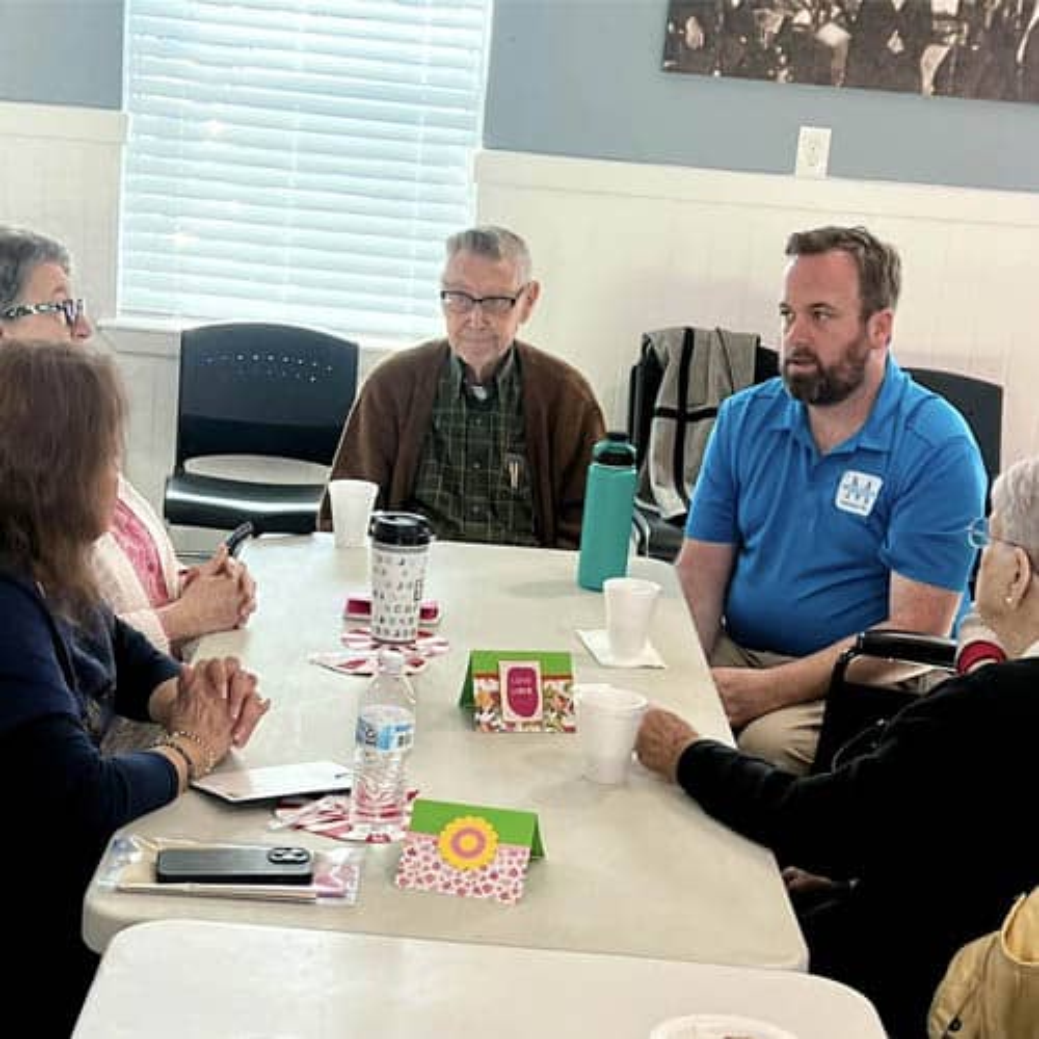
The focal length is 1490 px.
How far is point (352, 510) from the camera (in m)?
2.55
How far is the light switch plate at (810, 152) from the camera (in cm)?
401.2
